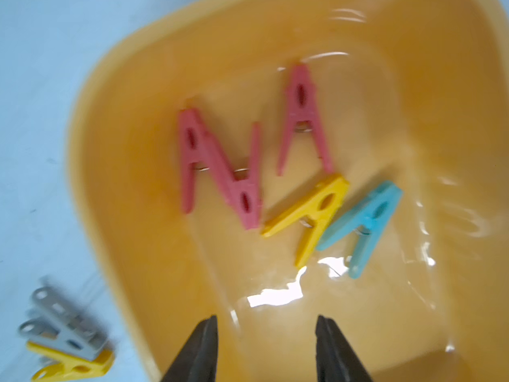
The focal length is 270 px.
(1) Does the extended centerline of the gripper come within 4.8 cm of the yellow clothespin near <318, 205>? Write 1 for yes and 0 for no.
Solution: 1
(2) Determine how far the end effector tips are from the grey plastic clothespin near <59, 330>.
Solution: 16.9 cm
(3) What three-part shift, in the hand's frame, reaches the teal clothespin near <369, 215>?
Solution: right by 5.5 cm, up by 0.3 cm, forward by 6.5 cm
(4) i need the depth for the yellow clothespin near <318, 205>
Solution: 15.2 cm
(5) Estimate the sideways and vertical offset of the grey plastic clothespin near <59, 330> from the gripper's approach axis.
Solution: left by 14.0 cm, down by 7.6 cm
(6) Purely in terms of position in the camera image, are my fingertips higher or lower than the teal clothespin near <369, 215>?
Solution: lower
